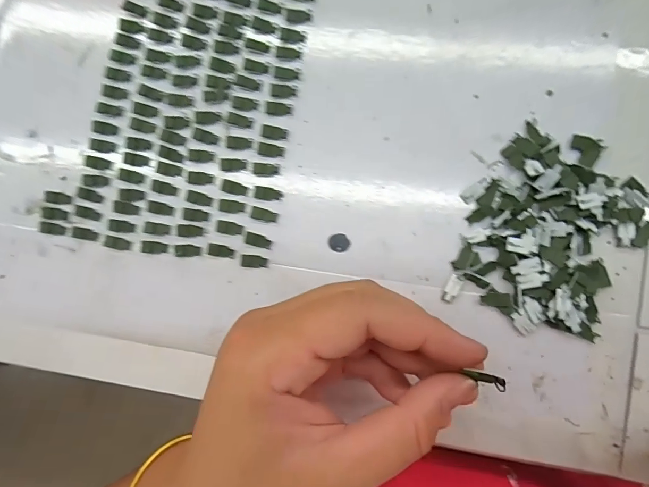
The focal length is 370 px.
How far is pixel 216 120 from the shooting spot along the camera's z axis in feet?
0.689

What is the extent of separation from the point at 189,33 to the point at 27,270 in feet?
0.541

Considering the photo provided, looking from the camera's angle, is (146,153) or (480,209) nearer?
(480,209)

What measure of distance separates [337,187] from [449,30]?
103mm

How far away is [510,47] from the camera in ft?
0.634

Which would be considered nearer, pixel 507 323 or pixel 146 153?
pixel 507 323

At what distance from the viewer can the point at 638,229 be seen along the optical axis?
0.179 metres

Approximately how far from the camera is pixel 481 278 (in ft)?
0.613

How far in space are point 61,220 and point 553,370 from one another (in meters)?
0.280

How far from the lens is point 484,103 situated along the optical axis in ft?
0.637

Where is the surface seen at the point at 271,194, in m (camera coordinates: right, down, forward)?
(-0.029, -0.026, 0.205)

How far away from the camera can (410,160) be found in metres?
0.199

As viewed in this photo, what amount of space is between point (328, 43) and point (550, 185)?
137 mm

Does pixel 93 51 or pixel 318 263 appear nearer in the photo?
pixel 318 263

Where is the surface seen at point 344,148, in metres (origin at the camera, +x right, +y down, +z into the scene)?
(0.011, -0.052, 0.203)

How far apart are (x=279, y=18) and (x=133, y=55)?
0.283ft

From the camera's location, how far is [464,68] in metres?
0.196

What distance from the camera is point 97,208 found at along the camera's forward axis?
0.713 feet

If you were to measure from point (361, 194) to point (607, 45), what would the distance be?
14.8 cm

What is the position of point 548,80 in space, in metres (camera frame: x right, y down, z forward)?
(0.117, -0.085, 0.191)

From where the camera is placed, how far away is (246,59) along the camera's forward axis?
0.208 metres
